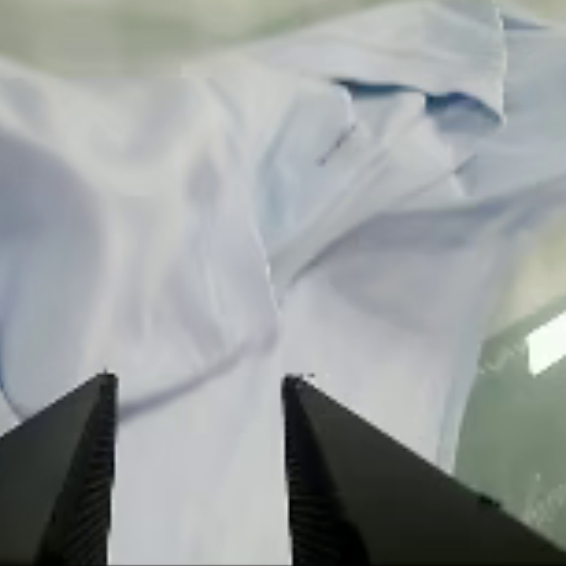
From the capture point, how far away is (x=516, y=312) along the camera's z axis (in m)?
0.567

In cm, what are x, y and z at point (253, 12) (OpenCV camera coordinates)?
(-1.3, -11.8, 38.8)

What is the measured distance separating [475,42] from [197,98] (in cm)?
21.9

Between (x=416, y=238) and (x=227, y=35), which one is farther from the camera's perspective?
(x=416, y=238)

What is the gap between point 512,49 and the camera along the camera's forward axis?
550 mm

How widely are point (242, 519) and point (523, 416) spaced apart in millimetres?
251

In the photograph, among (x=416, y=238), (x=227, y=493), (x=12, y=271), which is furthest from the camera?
(x=416, y=238)

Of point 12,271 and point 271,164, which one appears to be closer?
point 12,271

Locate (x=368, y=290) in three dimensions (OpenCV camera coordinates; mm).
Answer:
(43, 4, 454)

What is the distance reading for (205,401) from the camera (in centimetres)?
37.7

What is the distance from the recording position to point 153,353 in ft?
1.166

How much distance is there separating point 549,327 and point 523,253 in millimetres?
62

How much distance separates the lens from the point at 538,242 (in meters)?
0.584

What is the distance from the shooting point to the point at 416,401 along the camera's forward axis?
0.492 m

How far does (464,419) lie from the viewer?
20.88 inches

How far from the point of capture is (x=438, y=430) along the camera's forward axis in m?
0.509

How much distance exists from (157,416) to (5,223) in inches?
4.05

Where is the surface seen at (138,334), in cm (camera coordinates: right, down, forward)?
(-5.7, 2.1, 35.0)

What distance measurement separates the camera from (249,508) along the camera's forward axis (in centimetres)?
40.0

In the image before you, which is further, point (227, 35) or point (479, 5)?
point (479, 5)

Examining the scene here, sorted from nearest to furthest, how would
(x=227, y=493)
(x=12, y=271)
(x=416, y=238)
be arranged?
(x=12, y=271)
(x=227, y=493)
(x=416, y=238)

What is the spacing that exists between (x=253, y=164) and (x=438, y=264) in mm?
153

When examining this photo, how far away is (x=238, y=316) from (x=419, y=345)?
0.455ft
